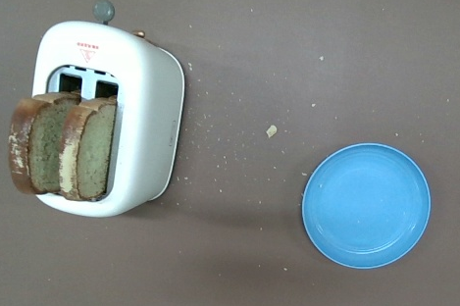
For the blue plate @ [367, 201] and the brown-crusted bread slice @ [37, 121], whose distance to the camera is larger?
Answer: blue plate
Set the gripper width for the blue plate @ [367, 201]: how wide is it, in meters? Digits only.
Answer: 0.200
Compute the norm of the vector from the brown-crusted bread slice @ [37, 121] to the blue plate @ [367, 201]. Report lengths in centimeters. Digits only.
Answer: 45.1
